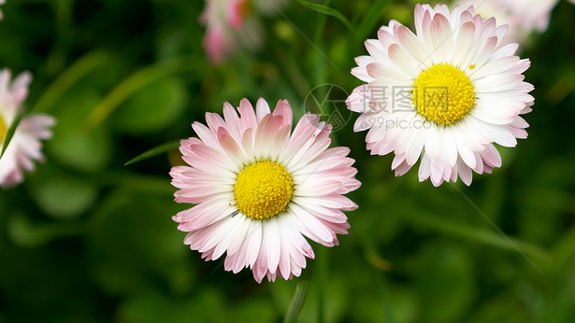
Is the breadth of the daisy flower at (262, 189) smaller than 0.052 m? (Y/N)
Y.
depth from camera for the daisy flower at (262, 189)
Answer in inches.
I'd say 4.5 in.
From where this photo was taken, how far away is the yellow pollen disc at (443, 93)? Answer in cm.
Approximately 11.5 cm.
